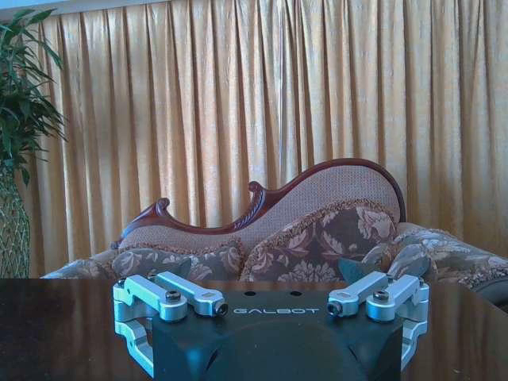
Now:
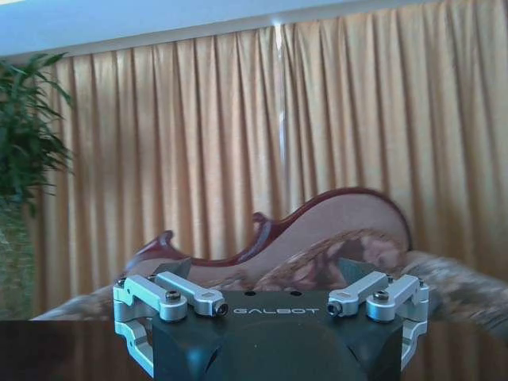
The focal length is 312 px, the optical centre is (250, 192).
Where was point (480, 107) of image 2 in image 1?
[481, 80]
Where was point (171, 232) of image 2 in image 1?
[166, 200]
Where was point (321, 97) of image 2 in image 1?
[320, 65]
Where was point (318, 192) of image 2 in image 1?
[314, 162]
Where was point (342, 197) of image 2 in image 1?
[337, 168]
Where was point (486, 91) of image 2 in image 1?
[488, 64]
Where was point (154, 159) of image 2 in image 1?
[149, 126]
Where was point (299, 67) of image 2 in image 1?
[299, 33]
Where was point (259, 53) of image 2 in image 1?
[259, 17]
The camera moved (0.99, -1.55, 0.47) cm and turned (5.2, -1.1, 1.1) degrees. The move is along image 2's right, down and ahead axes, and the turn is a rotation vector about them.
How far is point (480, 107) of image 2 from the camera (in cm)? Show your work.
Match in image 1: (481, 80)
Lens distortion: small
Without the rotation = (481, 80) rotated by (-5.2, 1.1, -1.1) degrees = (482, 105)
Shift in x = 482 - 480 = 2 px, too small to triangulate
Estimated depth ≈ 212.0 cm
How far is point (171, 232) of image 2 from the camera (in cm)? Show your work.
Match in image 1: (166, 200)
Lens distortion: small
Without the rotation = (166, 200) rotated by (-5.2, 1.1, -1.1) degrees = (172, 230)
Shift in y = 230 - 232 = -2 px, too small to triangulate
Estimated depth ≈ 187.5 cm
